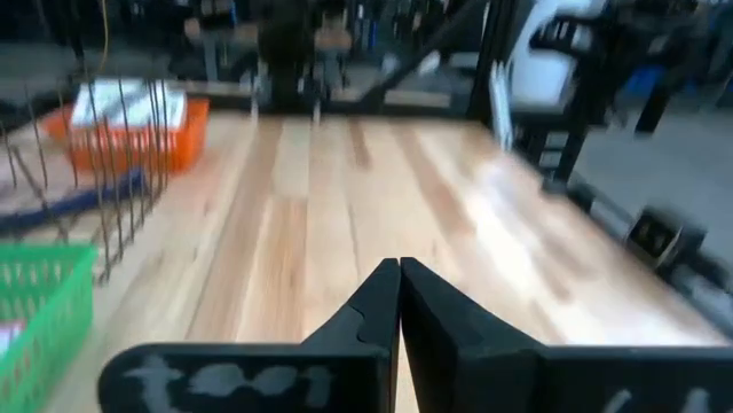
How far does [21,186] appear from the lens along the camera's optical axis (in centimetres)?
38.6

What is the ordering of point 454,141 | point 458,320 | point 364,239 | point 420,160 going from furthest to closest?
point 454,141 → point 420,160 → point 364,239 → point 458,320

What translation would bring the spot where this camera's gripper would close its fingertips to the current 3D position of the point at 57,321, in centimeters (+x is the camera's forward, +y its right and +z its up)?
(8.9, -17.8, -4.1)

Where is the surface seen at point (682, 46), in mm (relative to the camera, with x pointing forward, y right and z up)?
(575, 490, 257)

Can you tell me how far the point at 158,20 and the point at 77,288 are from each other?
167.45 inches

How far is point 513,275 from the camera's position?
325 mm

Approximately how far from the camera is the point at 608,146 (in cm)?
333.7

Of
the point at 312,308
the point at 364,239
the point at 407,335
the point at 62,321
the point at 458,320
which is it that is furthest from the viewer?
the point at 364,239

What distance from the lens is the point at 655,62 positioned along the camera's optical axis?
0.607m

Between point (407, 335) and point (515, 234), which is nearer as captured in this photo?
point (407, 335)

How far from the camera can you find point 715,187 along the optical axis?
273.4 centimetres

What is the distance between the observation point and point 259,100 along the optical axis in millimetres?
649

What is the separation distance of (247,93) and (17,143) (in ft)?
1.135

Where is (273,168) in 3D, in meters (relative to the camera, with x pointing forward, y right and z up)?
(0.473, -0.123, 0.054)

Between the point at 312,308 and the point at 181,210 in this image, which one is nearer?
the point at 312,308

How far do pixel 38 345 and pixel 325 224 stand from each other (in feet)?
0.757

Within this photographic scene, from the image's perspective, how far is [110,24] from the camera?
11.621 ft

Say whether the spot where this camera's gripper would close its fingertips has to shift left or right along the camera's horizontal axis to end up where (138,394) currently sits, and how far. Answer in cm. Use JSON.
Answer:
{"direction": "left", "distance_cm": 3.2}

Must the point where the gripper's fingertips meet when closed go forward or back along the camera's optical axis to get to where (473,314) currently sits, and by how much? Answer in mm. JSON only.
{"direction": "back", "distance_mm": 40}

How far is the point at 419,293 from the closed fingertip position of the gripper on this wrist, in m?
0.028

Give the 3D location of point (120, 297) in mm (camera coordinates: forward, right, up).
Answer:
(266, -180, -63)

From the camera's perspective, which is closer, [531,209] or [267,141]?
[531,209]

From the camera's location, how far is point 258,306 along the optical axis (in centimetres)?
26.9

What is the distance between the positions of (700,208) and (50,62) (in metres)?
5.461

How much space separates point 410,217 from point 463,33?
1.401 ft

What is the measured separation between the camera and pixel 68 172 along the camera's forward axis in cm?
41.5

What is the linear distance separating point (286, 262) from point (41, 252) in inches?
6.33
